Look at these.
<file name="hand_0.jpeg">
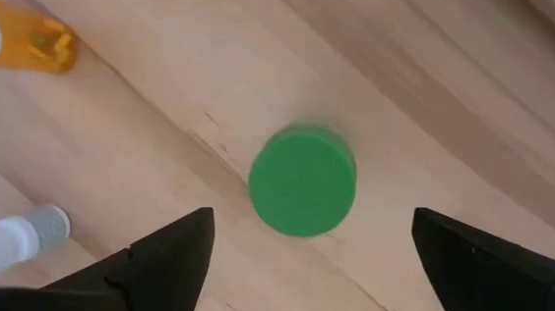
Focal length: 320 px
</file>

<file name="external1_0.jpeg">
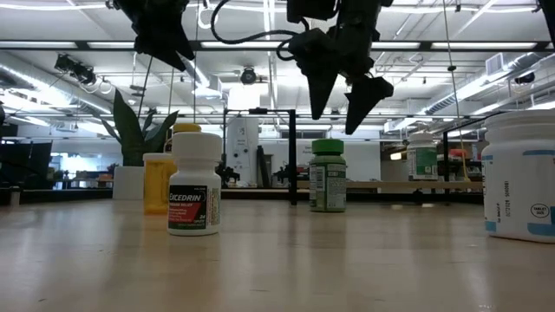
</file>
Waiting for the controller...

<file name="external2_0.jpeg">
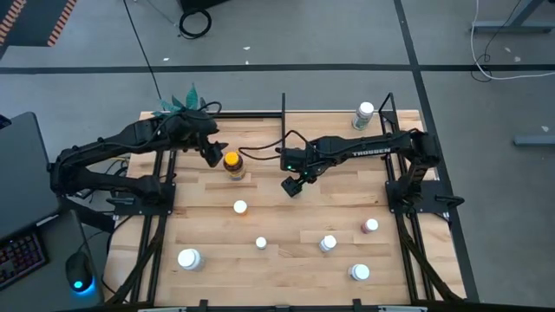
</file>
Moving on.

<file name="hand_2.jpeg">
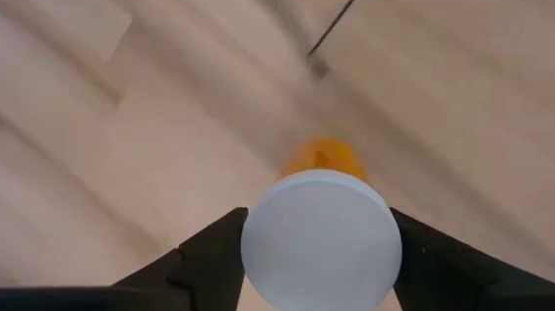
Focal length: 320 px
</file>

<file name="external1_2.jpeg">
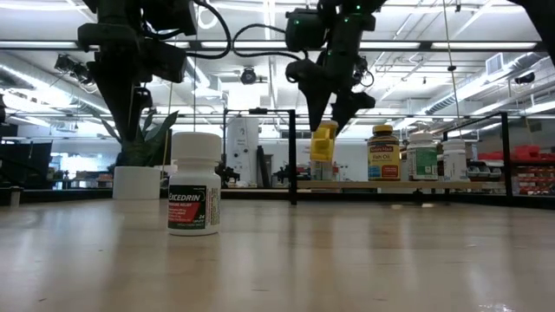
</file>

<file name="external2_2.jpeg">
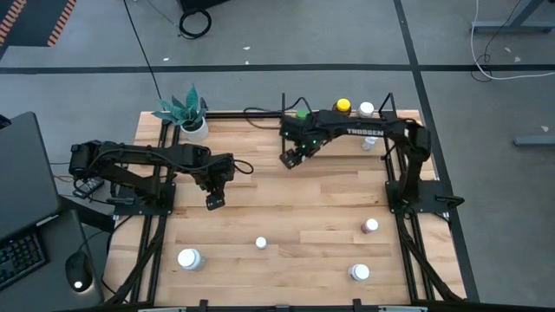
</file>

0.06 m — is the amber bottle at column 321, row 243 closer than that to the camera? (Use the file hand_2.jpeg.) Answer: no
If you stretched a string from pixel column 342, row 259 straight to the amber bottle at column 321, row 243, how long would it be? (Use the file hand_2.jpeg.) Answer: 0.007 m
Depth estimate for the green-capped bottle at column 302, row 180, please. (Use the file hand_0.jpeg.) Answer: 0.128 m
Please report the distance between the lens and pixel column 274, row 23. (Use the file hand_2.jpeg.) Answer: 0.222 m
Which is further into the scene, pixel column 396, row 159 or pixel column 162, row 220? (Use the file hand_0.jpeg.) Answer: pixel column 162, row 220
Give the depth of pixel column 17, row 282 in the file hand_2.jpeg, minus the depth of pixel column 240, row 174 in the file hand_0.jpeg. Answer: 0.056 m
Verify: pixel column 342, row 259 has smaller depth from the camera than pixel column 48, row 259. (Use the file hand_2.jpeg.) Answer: yes
